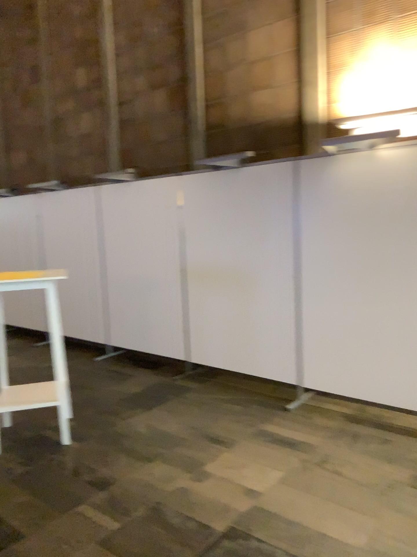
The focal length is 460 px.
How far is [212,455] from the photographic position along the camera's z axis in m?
2.97

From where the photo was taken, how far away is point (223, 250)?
409 centimetres

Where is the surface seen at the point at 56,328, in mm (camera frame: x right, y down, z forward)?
(-1041, 351, 3135)

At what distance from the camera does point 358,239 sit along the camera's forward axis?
3307 mm

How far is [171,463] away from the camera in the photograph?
2.88 m

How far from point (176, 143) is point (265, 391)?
255 cm

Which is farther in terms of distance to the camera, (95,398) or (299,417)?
(95,398)

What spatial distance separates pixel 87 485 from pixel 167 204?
2.63 metres

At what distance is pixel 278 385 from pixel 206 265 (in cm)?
125

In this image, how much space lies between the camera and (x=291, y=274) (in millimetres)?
3695

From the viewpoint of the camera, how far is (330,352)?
140 inches

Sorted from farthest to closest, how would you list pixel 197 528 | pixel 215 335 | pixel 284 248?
pixel 215 335 > pixel 284 248 > pixel 197 528

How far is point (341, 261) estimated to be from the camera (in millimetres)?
3408

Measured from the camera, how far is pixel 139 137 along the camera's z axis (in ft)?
16.2

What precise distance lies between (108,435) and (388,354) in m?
2.08

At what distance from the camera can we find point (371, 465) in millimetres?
2758

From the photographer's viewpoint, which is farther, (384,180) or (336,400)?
(336,400)

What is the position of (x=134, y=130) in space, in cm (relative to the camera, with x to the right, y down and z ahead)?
(-80, -157, 495)

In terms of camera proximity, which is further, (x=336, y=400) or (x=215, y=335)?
(x=215, y=335)

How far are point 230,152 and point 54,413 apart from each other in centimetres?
272

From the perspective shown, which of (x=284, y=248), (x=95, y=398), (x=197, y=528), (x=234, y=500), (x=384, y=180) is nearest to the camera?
(x=197, y=528)

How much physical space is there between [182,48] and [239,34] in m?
0.68

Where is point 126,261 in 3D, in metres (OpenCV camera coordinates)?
(-0.89, -0.17, 4.91)
